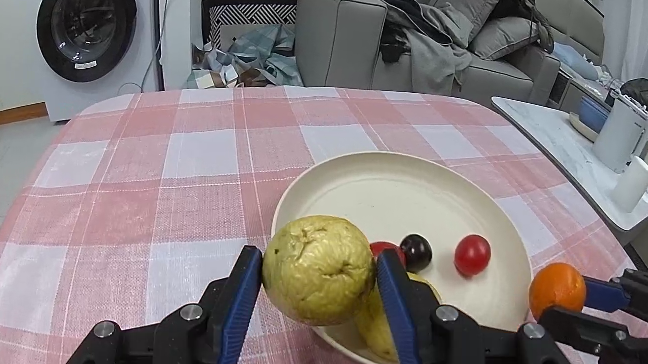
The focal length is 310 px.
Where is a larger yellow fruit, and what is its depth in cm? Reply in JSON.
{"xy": [317, 267], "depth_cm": 10.4}
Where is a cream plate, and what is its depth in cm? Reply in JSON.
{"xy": [394, 196], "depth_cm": 25.8}
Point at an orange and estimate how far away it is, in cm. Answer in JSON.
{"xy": [559, 283], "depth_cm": 11.7}
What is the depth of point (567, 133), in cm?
75.6
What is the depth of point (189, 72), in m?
1.124
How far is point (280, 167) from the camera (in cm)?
28.2
